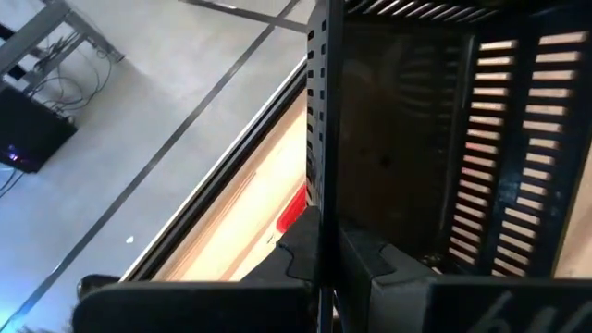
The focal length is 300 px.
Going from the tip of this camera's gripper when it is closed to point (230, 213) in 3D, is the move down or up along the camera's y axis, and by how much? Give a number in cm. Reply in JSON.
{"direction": "down", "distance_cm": 4.0}

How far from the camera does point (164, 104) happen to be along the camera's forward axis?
2.199 meters

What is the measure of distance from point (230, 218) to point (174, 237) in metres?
0.080

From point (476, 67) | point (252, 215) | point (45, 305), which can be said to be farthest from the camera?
point (45, 305)

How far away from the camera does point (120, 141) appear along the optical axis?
217.2cm

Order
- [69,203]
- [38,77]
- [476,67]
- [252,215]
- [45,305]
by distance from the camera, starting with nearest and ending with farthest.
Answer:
[476,67] → [252,215] → [45,305] → [69,203] → [38,77]

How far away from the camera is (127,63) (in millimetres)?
2663

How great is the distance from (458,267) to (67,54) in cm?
340.5

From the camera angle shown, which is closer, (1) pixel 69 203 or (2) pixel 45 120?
(1) pixel 69 203

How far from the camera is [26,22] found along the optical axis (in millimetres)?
2281

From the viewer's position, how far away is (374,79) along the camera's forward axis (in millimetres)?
178

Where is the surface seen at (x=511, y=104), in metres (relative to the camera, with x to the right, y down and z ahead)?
(0.126, -0.038, 0.175)

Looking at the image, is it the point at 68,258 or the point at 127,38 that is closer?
the point at 68,258

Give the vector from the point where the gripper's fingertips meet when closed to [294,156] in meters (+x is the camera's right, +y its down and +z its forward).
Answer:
(-0.015, -0.036, 0.302)

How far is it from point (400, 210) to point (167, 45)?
287.0 centimetres

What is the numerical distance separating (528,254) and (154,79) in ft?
8.835

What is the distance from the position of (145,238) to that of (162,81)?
1.286 meters

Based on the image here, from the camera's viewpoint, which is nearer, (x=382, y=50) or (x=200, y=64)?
(x=382, y=50)

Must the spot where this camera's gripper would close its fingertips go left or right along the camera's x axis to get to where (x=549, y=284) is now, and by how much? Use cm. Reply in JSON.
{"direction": "right", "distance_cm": 2.0}

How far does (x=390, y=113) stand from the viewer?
185 millimetres

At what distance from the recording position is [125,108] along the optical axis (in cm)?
233.6

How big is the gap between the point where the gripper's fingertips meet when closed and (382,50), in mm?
117

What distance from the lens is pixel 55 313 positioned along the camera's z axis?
1.658m

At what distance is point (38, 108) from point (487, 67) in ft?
9.428

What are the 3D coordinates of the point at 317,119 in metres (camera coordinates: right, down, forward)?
(0.007, -0.018, 0.106)

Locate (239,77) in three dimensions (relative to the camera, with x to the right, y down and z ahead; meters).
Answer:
(-0.404, -0.629, 2.044)

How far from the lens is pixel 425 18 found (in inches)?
6.78
